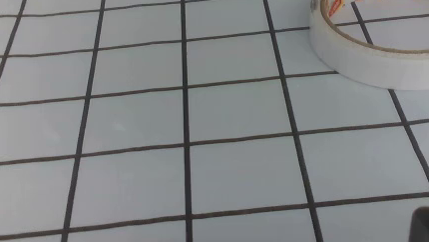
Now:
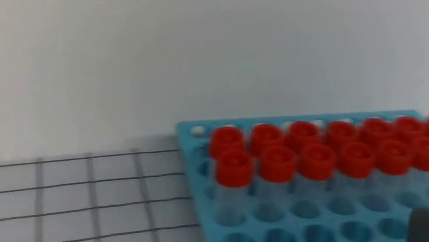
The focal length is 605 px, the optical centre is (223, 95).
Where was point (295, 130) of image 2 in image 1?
out of view
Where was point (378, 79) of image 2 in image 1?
out of view
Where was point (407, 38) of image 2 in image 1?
out of view
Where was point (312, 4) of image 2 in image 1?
out of view
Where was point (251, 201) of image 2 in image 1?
out of view
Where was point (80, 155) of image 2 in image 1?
out of view
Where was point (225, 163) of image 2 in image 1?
out of view
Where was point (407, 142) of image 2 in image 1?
out of view
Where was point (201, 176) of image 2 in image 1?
out of view
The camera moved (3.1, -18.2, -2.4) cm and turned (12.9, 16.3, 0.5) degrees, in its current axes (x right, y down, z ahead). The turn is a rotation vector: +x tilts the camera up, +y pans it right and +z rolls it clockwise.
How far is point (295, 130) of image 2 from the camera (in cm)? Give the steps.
Same point in image 1: out of view, so can't triangulate
Depth by eye ~ 50.5 cm
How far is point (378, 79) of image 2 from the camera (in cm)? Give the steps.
Same point in image 1: out of view, so can't triangulate
Depth by eye ~ 69.8 cm
